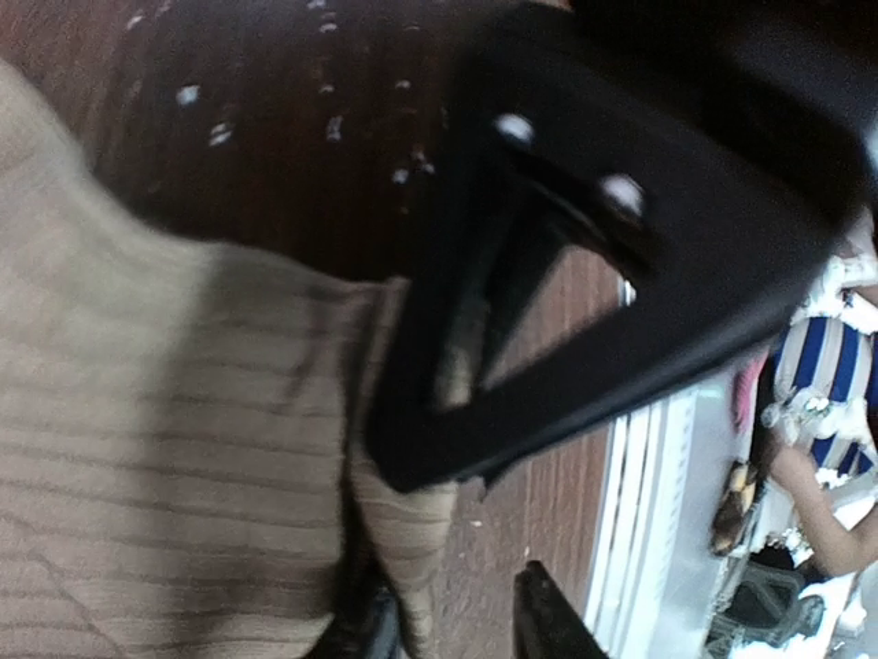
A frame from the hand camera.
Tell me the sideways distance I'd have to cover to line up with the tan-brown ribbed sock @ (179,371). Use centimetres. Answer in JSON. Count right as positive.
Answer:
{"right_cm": -4.4}
